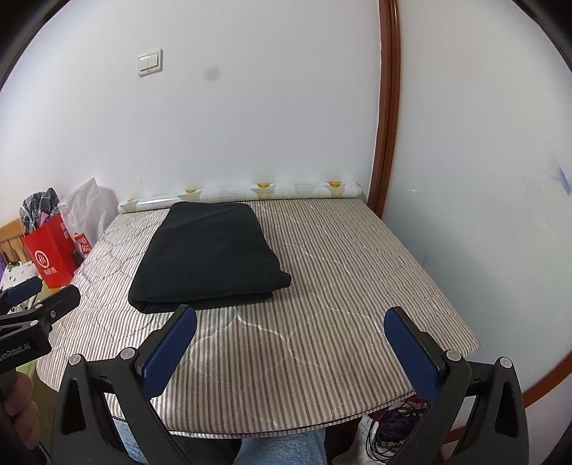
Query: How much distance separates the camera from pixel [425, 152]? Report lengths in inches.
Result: 22.6
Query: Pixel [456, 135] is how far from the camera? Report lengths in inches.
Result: 16.7
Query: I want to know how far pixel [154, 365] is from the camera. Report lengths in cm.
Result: 6.5
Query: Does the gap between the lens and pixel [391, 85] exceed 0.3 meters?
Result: Yes.
